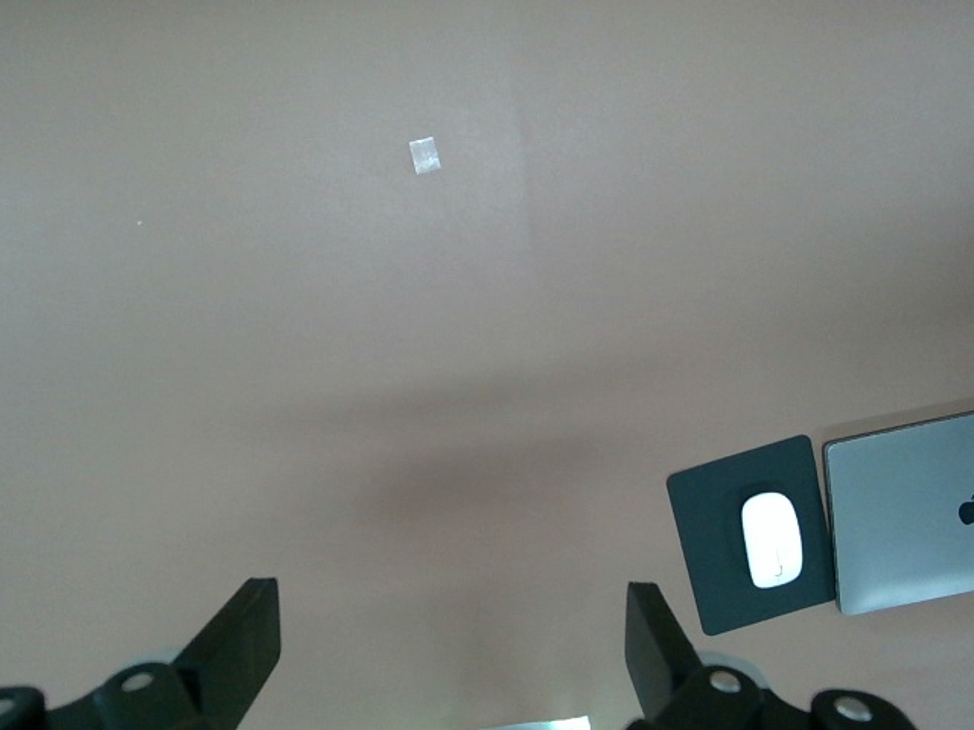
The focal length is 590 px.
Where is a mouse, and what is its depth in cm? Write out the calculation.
Position in the image: (769, 520)
Endpoints: (745, 544), (799, 535)
Size in the image = √((799 − 745)² + (544 − 535)²) = 55 px
Actual size ≈ 5.9 cm
Distance = focal length × actual size / size in the image = 590 × 5.9 / 55 = 63.3 cm
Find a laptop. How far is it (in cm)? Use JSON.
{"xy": [898, 482], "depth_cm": 63.4}
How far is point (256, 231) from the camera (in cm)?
56.6
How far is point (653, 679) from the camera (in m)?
0.123
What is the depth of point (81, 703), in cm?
10.5
